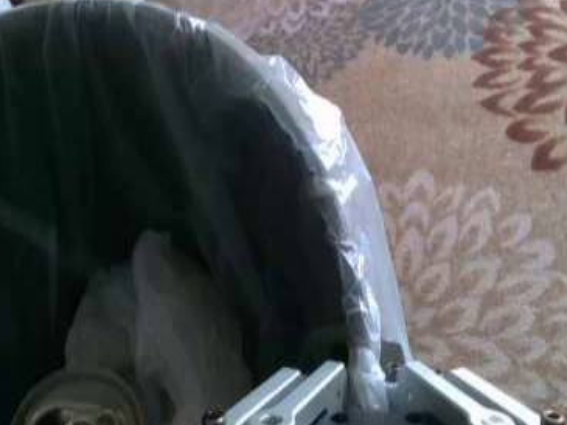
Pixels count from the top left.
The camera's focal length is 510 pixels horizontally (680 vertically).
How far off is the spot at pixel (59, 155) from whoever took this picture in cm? Around 22 cm
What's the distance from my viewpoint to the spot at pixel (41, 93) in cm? Around 21 cm
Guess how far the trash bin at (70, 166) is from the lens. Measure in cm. Around 22 cm
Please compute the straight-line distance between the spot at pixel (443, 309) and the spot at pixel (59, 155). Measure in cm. Around 48 cm
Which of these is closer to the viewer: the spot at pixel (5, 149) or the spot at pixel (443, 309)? The spot at pixel (5, 149)
